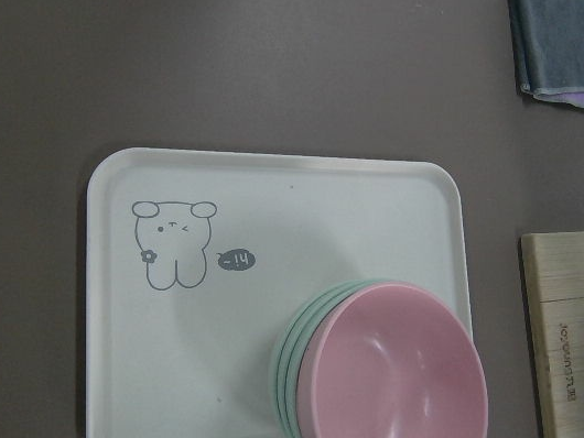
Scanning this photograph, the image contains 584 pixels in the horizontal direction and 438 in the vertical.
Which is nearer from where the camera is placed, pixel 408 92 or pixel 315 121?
pixel 315 121

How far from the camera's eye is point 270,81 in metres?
0.412

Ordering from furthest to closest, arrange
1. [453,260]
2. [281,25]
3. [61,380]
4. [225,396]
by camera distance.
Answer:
1. [453,260]
2. [281,25]
3. [225,396]
4. [61,380]

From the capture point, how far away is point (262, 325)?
38.4cm

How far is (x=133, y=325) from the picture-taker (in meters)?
0.351

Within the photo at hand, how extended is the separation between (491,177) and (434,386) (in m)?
0.221

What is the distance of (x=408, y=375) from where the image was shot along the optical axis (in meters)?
0.374

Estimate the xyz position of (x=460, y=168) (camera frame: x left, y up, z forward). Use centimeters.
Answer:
(-15.6, 4.7, 47.2)

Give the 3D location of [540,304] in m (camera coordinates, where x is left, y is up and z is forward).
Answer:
(-0.228, -0.078, 0.467)

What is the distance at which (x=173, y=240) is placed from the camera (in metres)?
0.369

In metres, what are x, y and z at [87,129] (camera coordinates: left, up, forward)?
(0.142, 0.062, 0.357)

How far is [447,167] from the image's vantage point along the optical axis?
0.468 m

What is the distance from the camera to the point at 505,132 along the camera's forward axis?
0.499 meters

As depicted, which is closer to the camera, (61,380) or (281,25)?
(61,380)

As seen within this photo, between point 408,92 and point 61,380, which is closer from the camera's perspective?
point 61,380

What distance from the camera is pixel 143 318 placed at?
0.354 meters

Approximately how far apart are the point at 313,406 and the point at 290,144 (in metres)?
0.213

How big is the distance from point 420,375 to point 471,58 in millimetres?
309

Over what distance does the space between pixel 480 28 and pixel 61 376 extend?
47.7cm

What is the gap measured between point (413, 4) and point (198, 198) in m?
0.279

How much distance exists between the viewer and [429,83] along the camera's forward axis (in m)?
0.472

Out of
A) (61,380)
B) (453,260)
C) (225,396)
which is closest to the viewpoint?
(61,380)

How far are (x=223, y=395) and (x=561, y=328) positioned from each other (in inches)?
12.48
